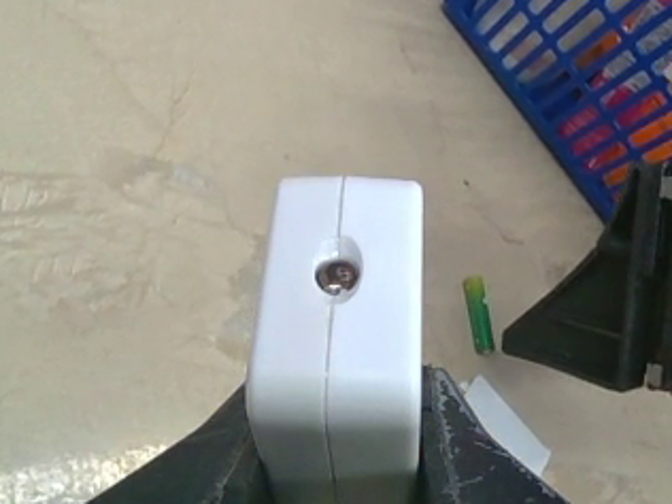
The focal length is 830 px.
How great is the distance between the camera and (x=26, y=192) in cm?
34.5

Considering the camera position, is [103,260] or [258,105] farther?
[258,105]

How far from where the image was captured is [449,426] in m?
0.107

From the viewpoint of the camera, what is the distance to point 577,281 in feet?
1.237

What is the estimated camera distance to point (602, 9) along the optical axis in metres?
0.476

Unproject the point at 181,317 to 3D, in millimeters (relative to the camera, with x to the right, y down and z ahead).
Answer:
(-65, 28, 359)

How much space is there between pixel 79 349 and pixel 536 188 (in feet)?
1.051

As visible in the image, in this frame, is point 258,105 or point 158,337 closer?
point 158,337

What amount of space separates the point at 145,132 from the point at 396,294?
31.3 cm

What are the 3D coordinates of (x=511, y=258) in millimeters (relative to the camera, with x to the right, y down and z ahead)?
(106, 4, 494)

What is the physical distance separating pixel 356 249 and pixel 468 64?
0.477 m

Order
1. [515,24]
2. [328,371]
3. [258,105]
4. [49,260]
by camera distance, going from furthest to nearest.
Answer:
[515,24] → [258,105] → [49,260] → [328,371]

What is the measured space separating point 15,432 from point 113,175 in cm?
11.9

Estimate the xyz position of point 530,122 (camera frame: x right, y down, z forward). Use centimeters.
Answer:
(13.3, -8.9, 55.8)

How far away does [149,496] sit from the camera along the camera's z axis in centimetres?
8.7

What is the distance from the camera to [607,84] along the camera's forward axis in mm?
502

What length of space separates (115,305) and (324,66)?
197mm

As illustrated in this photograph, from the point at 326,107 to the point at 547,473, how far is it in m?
0.232

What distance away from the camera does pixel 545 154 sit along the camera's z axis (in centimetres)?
55.8

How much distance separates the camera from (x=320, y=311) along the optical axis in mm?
94

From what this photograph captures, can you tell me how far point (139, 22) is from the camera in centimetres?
41.2

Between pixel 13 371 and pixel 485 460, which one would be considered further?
pixel 13 371

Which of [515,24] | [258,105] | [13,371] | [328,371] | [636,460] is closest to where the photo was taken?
[328,371]
